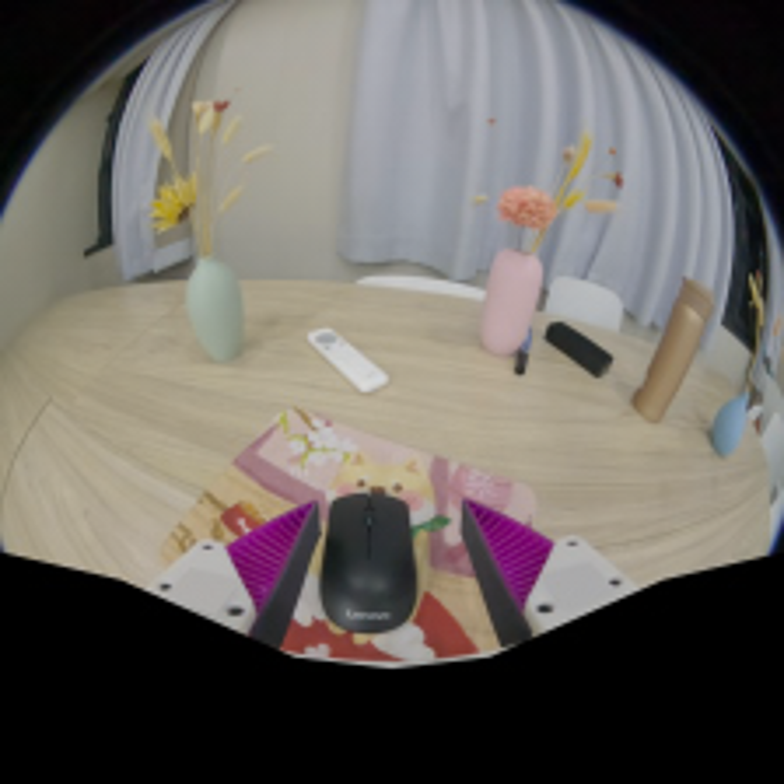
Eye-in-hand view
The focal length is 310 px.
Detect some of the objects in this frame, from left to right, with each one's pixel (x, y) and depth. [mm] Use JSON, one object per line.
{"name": "yellow flower", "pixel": [173, 201], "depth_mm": 213}
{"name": "light green vase", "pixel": [215, 306], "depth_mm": 299}
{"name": "colorful mouse pad", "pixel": [306, 456], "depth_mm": 259}
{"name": "white remote control", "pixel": [334, 348], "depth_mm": 387}
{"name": "black computer mouse", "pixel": [369, 568], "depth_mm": 154}
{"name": "white chair", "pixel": [425, 285], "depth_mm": 644}
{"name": "pink vase", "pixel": [509, 302], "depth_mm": 359}
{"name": "black rectangular case", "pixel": [565, 337], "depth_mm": 437}
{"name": "white chair", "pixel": [572, 299], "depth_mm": 862}

